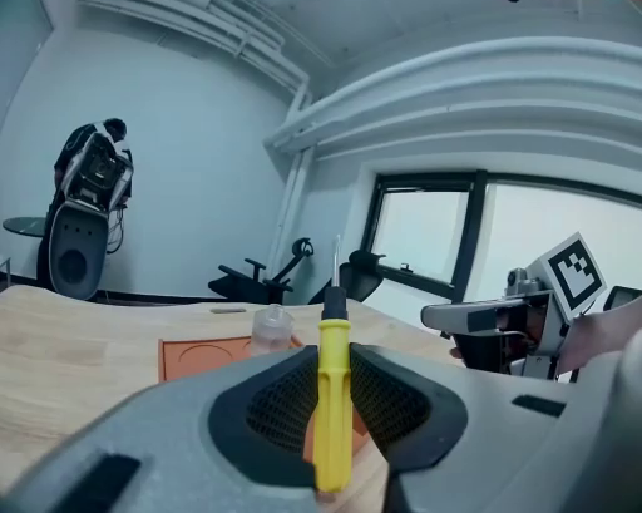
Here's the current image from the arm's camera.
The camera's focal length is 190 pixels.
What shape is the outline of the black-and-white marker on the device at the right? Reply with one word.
Square

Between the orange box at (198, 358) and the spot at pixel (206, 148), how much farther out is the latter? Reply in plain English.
That's about 136 cm.

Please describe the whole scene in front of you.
Your gripper is holding a yellow-handled screwdriver above a light wooden table with an orange tray and a small clear container on it. On the right, a hand is by another device carrying a black-and-white marker. Behind the table are white walls with pipes, a window with a dark frame, black chairs and a person standing at the left.

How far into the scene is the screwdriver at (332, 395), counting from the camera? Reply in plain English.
The screwdriver at (332, 395) sits about 9 cm away.

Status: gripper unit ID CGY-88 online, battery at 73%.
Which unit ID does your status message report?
The unit ID is CGY-88.

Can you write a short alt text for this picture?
A gripper holds a screwdriver upright over a wooden table in a white room.

